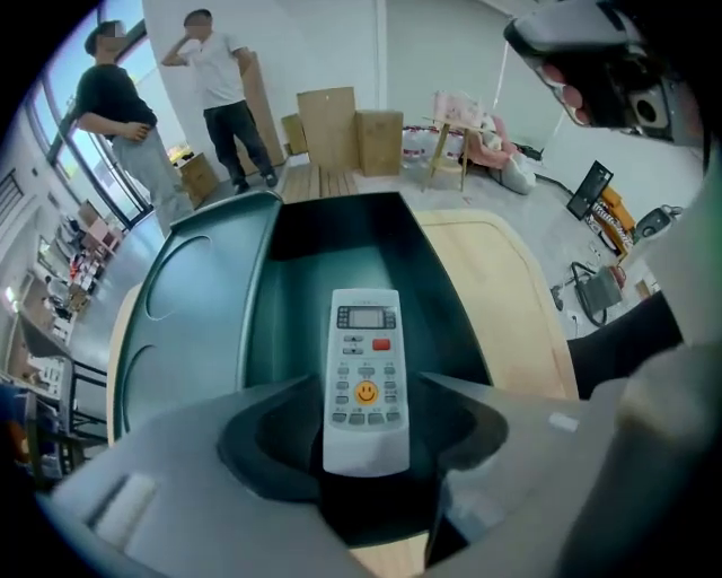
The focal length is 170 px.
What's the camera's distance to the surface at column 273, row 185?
I'd estimate 1.226 m.
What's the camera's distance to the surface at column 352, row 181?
I'd estimate 1.542 m.
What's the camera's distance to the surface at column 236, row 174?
I'd estimate 1.081 m.
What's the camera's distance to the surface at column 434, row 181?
I'd estimate 1.679 m.
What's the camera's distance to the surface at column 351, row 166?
I'd estimate 1.835 m.
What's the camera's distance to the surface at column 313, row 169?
I'd estimate 1.548 m.
